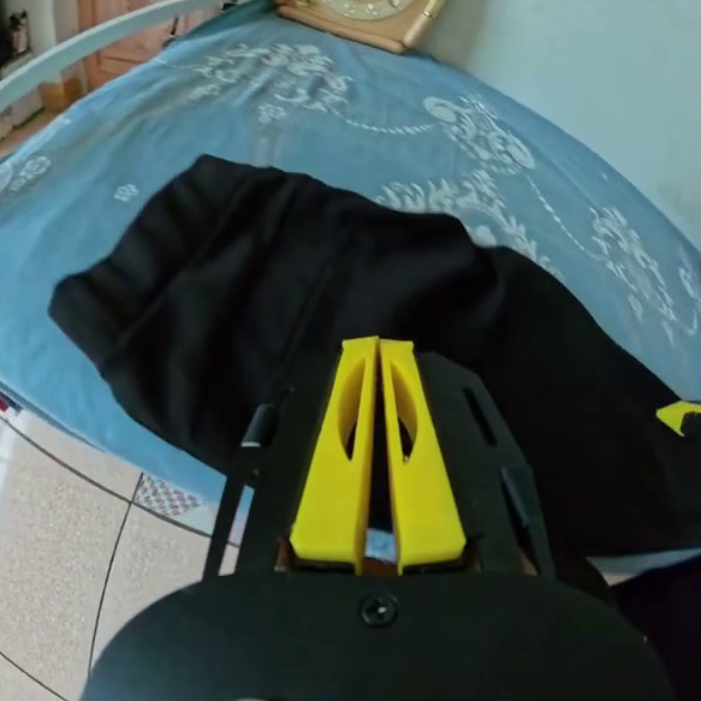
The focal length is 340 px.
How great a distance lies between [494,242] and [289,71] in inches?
21.56

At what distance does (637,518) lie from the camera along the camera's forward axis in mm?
308

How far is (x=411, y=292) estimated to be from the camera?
316 mm

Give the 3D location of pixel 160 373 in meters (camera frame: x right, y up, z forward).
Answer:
(-0.132, -0.015, 0.215)

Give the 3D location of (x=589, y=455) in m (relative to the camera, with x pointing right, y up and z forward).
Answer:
(0.295, -0.129, 0.339)

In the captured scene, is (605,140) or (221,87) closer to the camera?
(221,87)

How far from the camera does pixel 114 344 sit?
0.687 ft

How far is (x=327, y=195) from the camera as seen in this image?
13.28 inches

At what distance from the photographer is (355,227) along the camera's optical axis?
33.4cm

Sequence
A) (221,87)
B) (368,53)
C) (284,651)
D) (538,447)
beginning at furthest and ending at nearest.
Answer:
(368,53) > (221,87) > (538,447) > (284,651)

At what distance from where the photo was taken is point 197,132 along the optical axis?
0.41 m

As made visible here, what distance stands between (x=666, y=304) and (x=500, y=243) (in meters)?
0.57

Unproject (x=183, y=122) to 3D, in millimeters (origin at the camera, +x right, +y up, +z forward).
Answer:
(-261, 347, 415)

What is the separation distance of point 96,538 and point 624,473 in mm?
1177

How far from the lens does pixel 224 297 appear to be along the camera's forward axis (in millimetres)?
257

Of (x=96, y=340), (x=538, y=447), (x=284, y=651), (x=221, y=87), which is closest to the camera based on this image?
(x=284, y=651)

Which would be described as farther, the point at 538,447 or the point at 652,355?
the point at 652,355

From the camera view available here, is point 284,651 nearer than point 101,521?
Yes

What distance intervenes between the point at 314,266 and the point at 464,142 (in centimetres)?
53.4

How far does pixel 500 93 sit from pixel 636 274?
0.71 m

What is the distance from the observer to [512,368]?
0.36m

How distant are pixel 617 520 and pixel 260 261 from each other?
19.76 inches

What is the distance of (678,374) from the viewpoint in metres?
0.51
